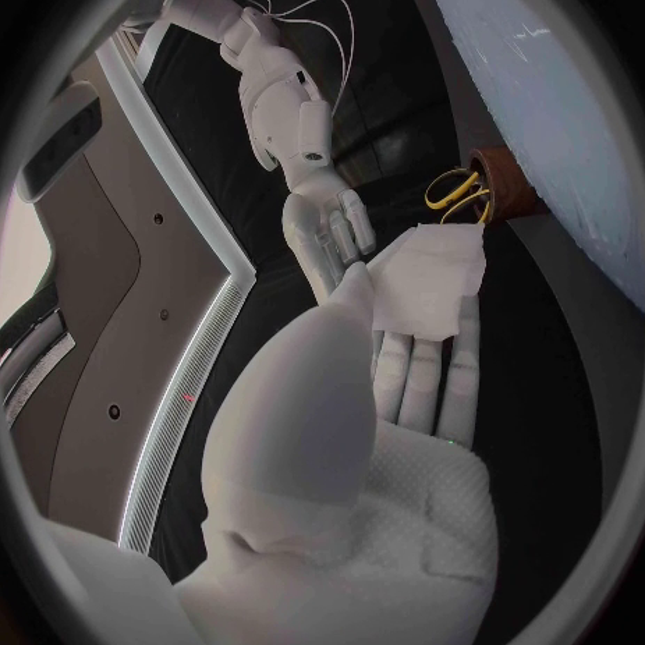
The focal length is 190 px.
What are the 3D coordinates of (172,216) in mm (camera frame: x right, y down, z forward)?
(-1061, -593, 995)

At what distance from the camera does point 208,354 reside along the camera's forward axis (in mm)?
1193

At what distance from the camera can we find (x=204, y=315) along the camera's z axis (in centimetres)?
119.6

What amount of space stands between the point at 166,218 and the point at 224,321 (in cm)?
75.5

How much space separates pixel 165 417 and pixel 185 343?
42.0cm

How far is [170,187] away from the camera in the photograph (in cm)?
96.1

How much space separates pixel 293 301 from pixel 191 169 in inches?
46.89

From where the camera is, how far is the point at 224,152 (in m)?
0.974

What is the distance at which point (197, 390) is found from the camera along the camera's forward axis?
109.8 cm

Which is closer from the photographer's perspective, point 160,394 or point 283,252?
point 160,394

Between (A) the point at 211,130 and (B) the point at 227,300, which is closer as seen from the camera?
(A) the point at 211,130

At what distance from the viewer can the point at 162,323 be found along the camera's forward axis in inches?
37.36

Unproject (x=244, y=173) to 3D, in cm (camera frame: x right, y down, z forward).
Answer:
(-53.3, -80.9, 106.3)

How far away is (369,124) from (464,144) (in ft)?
2.093

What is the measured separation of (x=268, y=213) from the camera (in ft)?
4.082

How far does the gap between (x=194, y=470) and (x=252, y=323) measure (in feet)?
2.747

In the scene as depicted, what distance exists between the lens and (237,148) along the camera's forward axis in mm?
952

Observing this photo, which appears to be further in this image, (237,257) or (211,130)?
(237,257)

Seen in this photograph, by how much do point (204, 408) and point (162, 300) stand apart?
2.064 ft

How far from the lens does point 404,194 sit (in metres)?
0.950

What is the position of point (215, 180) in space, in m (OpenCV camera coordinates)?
(-0.808, -0.851, 1.125)
